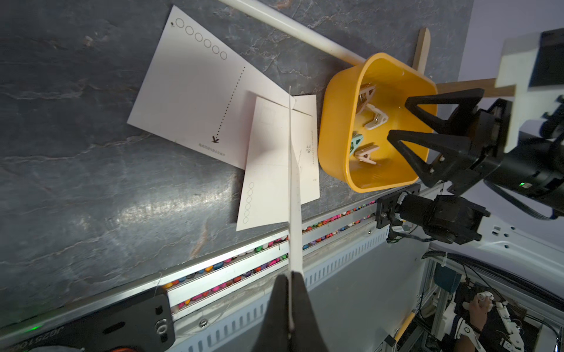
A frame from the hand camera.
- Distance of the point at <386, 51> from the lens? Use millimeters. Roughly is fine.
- Approximately 344 millimeters.
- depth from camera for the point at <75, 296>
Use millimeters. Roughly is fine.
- It's 167 millimeters away.
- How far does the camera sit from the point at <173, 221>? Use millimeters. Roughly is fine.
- Close to 199 millimeters.
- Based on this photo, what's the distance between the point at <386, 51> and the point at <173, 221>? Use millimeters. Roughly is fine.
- Roughly 405 millimeters.
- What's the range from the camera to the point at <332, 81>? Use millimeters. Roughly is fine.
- Depth: 266 millimeters.
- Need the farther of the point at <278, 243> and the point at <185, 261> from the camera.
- The point at <278, 243> is further away.
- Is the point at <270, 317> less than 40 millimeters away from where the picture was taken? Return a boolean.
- false
